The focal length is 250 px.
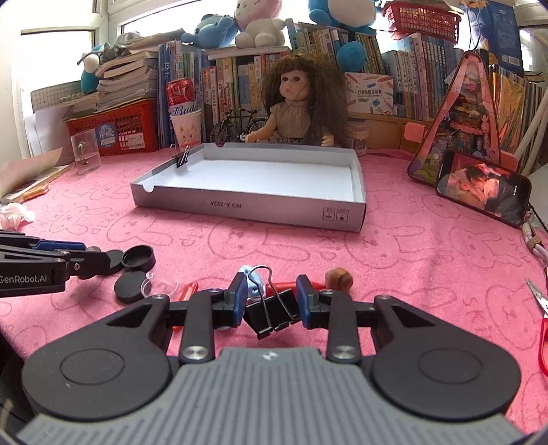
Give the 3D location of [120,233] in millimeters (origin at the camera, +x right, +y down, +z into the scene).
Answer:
(-185, 19, 276)

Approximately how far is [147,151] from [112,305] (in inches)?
22.88

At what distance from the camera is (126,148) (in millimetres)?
659

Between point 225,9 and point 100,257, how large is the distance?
2.774 ft

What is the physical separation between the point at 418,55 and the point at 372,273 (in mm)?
573

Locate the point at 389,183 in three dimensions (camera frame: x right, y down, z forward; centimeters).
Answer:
(20.1, -5.9, 39.9)

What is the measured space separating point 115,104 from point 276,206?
25.01 inches

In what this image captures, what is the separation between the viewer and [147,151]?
2.130 feet

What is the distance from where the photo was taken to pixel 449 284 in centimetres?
18.8

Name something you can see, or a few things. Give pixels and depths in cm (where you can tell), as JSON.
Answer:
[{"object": "red pen", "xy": [186, 291]}, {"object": "grey cardboard tray", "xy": [247, 205], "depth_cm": 28.6}, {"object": "brown nut", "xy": [339, 279], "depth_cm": 19.0}, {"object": "flat black disc", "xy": [129, 289], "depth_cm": 18.5}, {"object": "doll", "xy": [298, 106], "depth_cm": 49.3}, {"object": "black binder clip", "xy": [272, 311], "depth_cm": 13.1}]

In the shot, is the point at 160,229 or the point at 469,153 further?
the point at 469,153

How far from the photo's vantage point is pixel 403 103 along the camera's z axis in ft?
1.69

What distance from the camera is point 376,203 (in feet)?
1.10

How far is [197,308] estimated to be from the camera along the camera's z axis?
8.0 centimetres

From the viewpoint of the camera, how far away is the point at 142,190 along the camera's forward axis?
31.5 cm

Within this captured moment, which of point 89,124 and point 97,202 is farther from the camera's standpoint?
point 89,124

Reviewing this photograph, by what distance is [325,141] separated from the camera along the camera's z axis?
1.489 feet

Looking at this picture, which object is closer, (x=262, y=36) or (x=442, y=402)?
(x=442, y=402)
